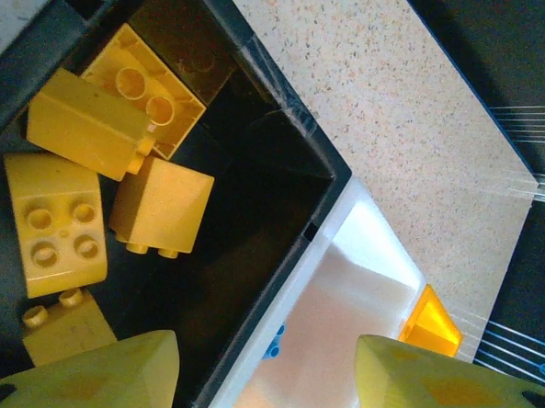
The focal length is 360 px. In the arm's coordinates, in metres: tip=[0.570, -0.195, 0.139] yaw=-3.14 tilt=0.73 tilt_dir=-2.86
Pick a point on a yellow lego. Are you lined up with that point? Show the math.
Yellow lego: at (53, 192)
Spot straight below the gripper: (138, 255)
Offset right in the picture ≈ -0.027 m
Offset up in the picture ≈ 0.031 m
Picture right, in the arm's axes = (cos(yaw), sin(yaw)) = (cos(-3.14), sin(-3.14)) = (-1.000, -0.002)
Picture up, in the arm's axes = (-sin(yaw), cos(yaw)) = (0.002, -1.000)
Move = offset right × picture right + offset up × picture up = -0.027 × (-1.000, -0.002) + 0.031 × (0.002, -1.000) = (0.027, -0.031) m
New position = tip + move = (0.570, -0.195) + (0.027, -0.031) = (0.597, -0.226) m
Distance to move = √(0.027² + (-0.031)²) = 0.041 m
Lined up (within 0.02 m)? 0.041 ≥ 0.02, so no
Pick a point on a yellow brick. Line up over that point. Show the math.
Yellow brick: at (160, 204)
Spot straight below the gripper: (138, 255)
Offset right in the picture ≈ 0.011 m
Offset up in the picture ≈ 0.022 m
Picture right, in the arm's axes = (cos(yaw), sin(yaw)) = (cos(-3.14), sin(-3.14)) = (-1.000, -0.002)
Picture up, in the arm's axes = (-sin(yaw), cos(yaw)) = (0.002, -1.000)
Move = offset right × picture right + offset up × picture up = 0.011 × (-1.000, -0.002) + 0.022 × (0.002, -1.000) = (-0.011, -0.022) m
New position = tip + move = (0.570, -0.195) + (-0.011, -0.022) = (0.559, -0.217) m
Distance to move = √((-0.011)² + (-0.022)²) = 0.025 m
Already lined up (within 0.02 m)? 0.025 ≥ 0.02, so no
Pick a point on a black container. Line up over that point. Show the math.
Black container: at (280, 174)
Spot straight below the gripper: (138, 255)
Offset right in the picture ≈ 0.068 m
Offset up in the picture ≈ 0.032 m
Picture right, in the arm's axes = (cos(yaw), sin(yaw)) = (cos(-3.14), sin(-3.14)) = (-1.000, -0.002)
Picture up, in the arm's axes = (-sin(yaw), cos(yaw)) = (0.002, -1.000)
Move = offset right × picture right + offset up × picture up = 0.068 × (-1.000, -0.002) + 0.032 × (0.002, -1.000) = (-0.068, -0.032) m
New position = tip + move = (0.570, -0.195) + (-0.068, -0.032) = (0.502, -0.227) m
Distance to move = √((-0.068)² + (-0.032)²) = 0.075 m
Already lined up (within 0.02 m)? 0.075 ≥ 0.02, so no
